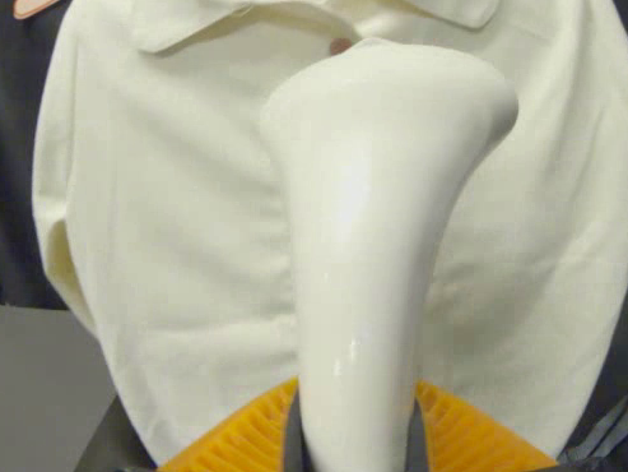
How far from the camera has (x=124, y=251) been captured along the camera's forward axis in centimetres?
25.6

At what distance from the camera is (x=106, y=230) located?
0.252m

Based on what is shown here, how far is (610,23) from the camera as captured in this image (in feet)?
0.614

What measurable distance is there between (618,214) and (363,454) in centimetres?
23.3

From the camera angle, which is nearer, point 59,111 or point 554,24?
point 554,24

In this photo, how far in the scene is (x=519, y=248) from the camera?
23.6 centimetres

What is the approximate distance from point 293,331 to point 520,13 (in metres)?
0.268

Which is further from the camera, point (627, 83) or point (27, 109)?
point (27, 109)

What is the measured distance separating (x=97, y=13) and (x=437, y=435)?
12.40 inches

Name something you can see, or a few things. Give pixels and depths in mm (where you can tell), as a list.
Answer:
- glossy cream plastic steamer [363, 243]
- cream polo shirt [173, 204]: 244 mm

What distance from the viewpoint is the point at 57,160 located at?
0.804 feet

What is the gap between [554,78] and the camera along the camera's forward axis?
19.8 centimetres

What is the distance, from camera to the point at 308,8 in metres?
0.187

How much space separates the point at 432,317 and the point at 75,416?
0.336 m

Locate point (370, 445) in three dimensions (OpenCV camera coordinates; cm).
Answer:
(1.4, 6.8, 10.3)

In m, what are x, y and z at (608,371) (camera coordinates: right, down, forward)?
(0.659, 0.378, 0.737)

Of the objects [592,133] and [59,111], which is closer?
[592,133]

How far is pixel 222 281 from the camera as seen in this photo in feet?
0.844
